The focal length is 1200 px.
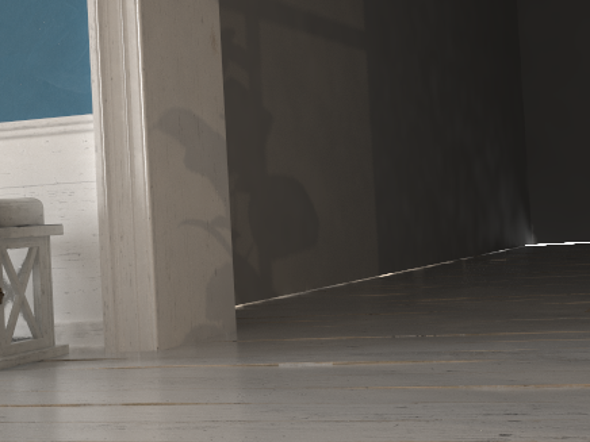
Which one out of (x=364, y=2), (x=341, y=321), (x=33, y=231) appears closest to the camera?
(x=33, y=231)

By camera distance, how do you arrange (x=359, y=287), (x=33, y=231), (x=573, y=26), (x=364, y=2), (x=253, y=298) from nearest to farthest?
(x=33, y=231) → (x=253, y=298) → (x=359, y=287) → (x=364, y=2) → (x=573, y=26)

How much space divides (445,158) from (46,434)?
512cm

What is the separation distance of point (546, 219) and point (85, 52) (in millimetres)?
6035

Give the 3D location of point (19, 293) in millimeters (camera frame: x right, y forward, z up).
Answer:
(-646, 2933, -170)

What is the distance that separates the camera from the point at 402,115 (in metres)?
6.15

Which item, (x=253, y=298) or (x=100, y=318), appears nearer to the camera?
(x=100, y=318)

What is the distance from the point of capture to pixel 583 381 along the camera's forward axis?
1.99 meters

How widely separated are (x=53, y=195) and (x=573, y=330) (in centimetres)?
136

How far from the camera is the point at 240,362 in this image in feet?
8.51

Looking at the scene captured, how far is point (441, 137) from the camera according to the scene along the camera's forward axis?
6.76m

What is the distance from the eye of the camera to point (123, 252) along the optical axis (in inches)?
119

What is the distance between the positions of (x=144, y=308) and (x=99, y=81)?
57cm

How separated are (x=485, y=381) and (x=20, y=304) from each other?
130 cm

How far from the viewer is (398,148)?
606cm

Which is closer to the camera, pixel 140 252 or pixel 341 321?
pixel 140 252

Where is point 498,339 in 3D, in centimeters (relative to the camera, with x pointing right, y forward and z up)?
(46, 269, -27)

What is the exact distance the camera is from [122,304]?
3.03 m

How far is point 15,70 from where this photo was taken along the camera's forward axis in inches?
125

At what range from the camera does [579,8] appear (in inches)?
334

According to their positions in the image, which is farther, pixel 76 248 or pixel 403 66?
pixel 403 66

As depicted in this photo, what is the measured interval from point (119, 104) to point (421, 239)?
350 centimetres

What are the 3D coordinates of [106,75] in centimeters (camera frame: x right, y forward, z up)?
(-47, 303, 36)
